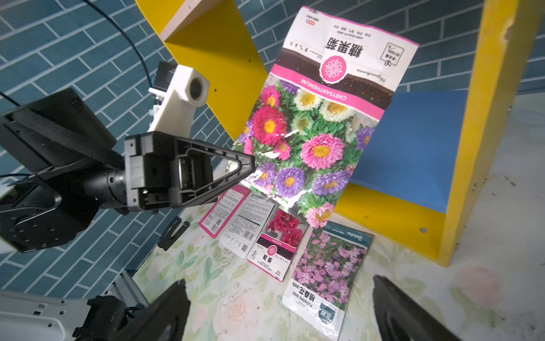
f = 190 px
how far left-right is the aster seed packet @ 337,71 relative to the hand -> right by 0.061 m
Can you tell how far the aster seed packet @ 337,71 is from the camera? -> 0.192 m
